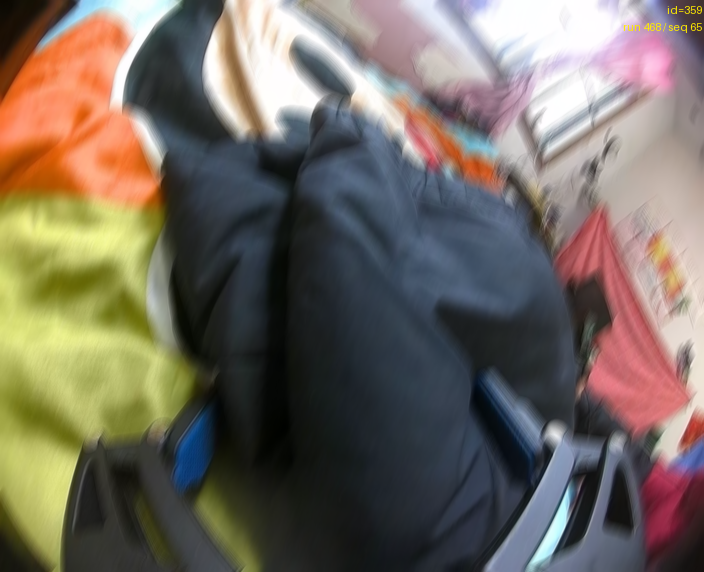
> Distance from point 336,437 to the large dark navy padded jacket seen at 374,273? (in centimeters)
5.1 centimeters
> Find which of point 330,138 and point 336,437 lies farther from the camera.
point 330,138
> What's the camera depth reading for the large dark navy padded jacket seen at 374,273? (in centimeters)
8.4 centimeters
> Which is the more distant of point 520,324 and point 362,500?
point 520,324
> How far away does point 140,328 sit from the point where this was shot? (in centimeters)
9.2 centimeters
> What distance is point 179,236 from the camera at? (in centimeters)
10.2 centimeters
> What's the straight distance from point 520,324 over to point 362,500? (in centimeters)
10.9 centimeters
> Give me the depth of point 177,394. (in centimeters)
9.1 centimeters
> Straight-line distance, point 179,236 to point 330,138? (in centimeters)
8.5 centimeters
